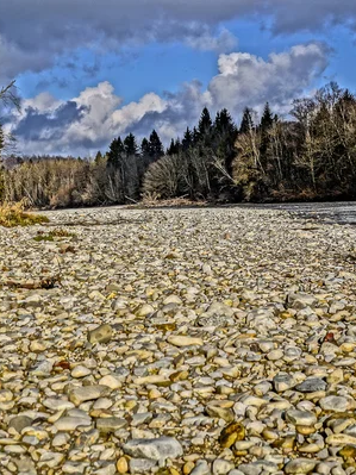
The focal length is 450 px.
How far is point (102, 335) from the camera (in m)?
4.727
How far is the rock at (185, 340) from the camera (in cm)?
458.2
